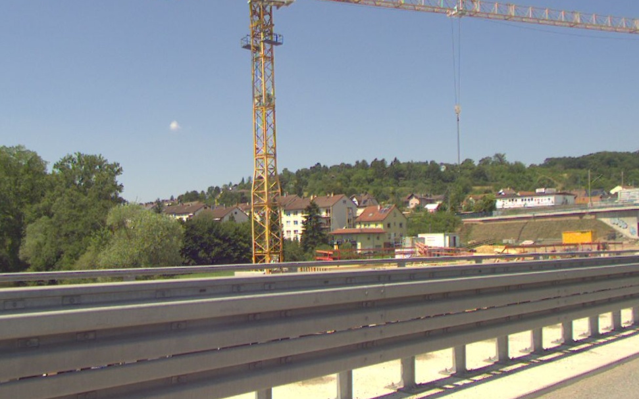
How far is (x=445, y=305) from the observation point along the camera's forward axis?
632cm

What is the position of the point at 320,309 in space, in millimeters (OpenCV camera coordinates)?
(-8, 798, 4953)

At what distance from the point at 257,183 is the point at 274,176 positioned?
5.74ft

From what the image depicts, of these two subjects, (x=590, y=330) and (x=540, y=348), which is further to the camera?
(x=590, y=330)

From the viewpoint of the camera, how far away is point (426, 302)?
6037mm

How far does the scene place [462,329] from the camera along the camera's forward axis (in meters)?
6.56

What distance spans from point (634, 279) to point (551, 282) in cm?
275

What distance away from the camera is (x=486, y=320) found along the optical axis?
279 inches

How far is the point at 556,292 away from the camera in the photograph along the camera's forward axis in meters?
8.37

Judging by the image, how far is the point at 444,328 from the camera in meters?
6.40

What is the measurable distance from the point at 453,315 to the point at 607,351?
326 cm

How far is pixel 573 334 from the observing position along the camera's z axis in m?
9.46

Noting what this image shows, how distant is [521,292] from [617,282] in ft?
10.4

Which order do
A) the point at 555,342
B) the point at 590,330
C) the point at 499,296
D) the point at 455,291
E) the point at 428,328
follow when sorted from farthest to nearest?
1. the point at 590,330
2. the point at 555,342
3. the point at 499,296
4. the point at 455,291
5. the point at 428,328

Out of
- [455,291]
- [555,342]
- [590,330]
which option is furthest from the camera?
[590,330]

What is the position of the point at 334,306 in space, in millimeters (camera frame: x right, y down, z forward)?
(101, 797, 5118)

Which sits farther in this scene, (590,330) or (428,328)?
(590,330)

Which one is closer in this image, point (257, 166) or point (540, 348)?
point (540, 348)

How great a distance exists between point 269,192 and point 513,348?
182 feet

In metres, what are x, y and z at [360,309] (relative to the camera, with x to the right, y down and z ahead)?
(0.31, 0.84, 5.25)

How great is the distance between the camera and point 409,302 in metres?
5.87

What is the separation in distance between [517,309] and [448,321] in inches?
55.2

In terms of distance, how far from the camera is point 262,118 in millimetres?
62409
